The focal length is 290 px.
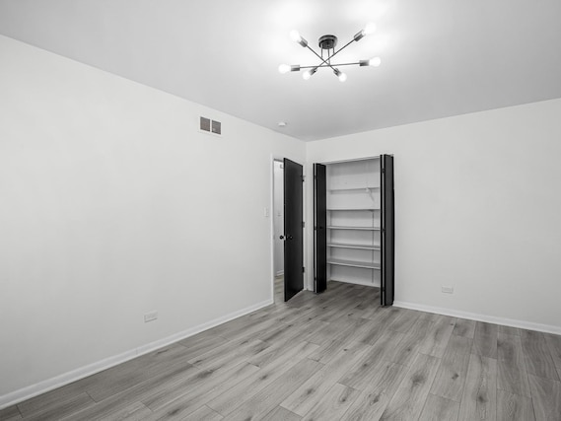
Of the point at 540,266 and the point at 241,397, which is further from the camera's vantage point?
the point at 540,266

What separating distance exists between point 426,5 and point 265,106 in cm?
205

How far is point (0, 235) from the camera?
2085 millimetres

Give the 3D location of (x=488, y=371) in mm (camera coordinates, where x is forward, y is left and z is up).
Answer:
(2490, -1795, -1387)

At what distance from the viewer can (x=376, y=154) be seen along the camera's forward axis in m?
4.53

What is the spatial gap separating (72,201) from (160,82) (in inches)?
53.7

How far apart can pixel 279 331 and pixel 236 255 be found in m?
1.10

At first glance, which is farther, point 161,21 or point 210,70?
point 210,70

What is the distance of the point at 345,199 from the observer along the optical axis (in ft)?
17.7

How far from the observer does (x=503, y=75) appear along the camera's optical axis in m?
2.65

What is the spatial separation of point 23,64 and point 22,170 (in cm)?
79

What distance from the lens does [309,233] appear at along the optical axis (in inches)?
206

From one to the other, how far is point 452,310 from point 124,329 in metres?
3.91

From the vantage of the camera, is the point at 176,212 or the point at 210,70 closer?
the point at 210,70

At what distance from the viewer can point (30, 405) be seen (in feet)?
6.88

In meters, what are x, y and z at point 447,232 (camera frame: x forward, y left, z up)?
(3.91, -2.25, -0.29)

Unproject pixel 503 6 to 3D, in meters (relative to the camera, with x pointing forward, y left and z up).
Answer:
(1.74, -1.34, 1.23)

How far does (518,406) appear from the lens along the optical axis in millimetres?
2038

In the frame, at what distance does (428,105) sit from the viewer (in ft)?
11.3

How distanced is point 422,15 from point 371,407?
2642mm

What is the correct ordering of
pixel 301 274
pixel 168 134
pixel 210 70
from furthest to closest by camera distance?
pixel 301 274, pixel 168 134, pixel 210 70

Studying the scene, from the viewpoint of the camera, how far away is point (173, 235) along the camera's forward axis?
313 centimetres

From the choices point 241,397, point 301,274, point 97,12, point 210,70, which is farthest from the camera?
point 301,274
